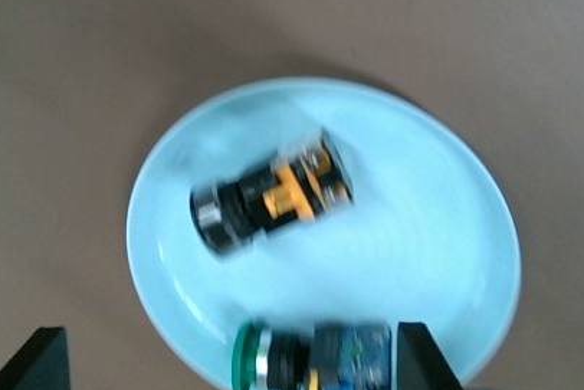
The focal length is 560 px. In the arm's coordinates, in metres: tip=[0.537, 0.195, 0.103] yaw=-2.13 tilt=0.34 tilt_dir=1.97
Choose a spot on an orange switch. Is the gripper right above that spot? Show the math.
Orange switch: pixel (269, 200)
Where the gripper would land: (280, 212)
Offset right in the image ≈ -0.004 m
Offset up in the image ≈ 0.005 m
Image right, in the arm's axes = (cos(yaw), sin(yaw)) = (cos(-2.13), sin(-2.13)) = (-0.531, -0.848)
Image up, in the arm's axes = (-sin(yaw), cos(yaw)) = (0.848, -0.531)
Move = offset right · image right + offset up · image up = -0.004 · (-0.531, -0.848) + 0.005 · (0.848, -0.531) = (0.006, 0.001) m
New position = tip + move = (0.537, 0.195) + (0.006, 0.001) = (0.543, 0.196) m
Distance to move = √(0.006² + 0.001²) = 0.006 m
Lined up (within 0.02 m)? 0.006 < 0.02, so yes
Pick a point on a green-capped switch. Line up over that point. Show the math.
Green-capped switch: pixel (314, 364)
Where the gripper would land: (280, 212)
Offset right in the image ≈ 0.014 m
Offset up in the image ≈ -0.087 m
Image right, in the arm's axes = (cos(yaw), sin(yaw)) = (cos(-2.13), sin(-2.13)) = (-0.531, -0.848)
Image up, in the arm's axes = (-sin(yaw), cos(yaw)) = (0.848, -0.531)
Move = offset right · image right + offset up · image up = 0.014 · (-0.531, -0.848) + (-0.087) · (0.848, -0.531) = (-0.081, 0.034) m
New position = tip + move = (0.537, 0.195) + (-0.081, 0.034) = (0.456, 0.229) m
Distance to move = √((-0.081)² + 0.034²) = 0.088 m
Lined up to begin with (within 0.02 m)? 0.088 ≥ 0.02, so no
